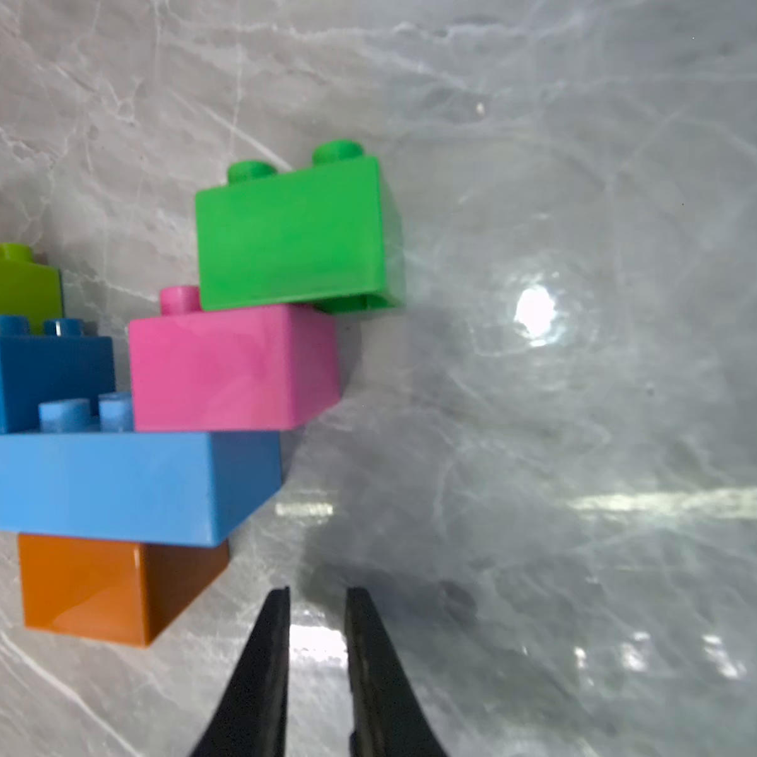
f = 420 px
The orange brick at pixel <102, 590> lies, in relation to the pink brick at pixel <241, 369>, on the left side of it in the image.
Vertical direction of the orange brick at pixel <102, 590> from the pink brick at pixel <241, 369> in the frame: down
